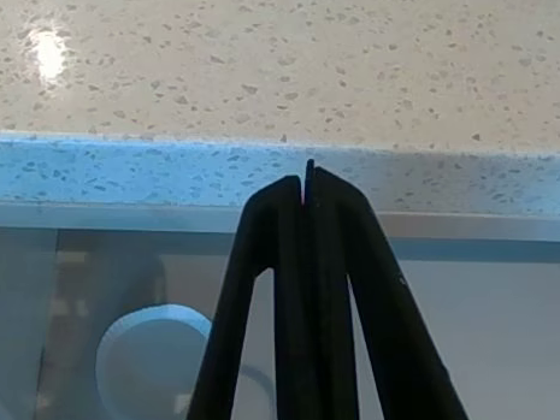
Tell me the distance between the surface at (346, 63) and the surface at (9, 183). Tell me briefly.

Estimated: 123mm.

The surface at (84, 40) — depth? Tell me briefly.

The depth is 266mm.

distance the surface at (475, 118) and the surface at (104, 122)
Tell me briefly.

Looks like 122mm.

What depth does the camera see the surface at (96, 87) at? Tell me briefly.

About 256mm from the camera.

Estimate the distance from the camera to the surface at (104, 122). Tell me briefly.

It's 250mm away.

Need depth of the surface at (346, 63) from the camera. Tell me briefly.

Roughly 271mm.

Depth estimate for the surface at (172, 95), please. Tell me briefly.

257mm.

Please tell me the depth of the surface at (475, 118) as seen from the camera. Tell me briefly.

263mm or so.

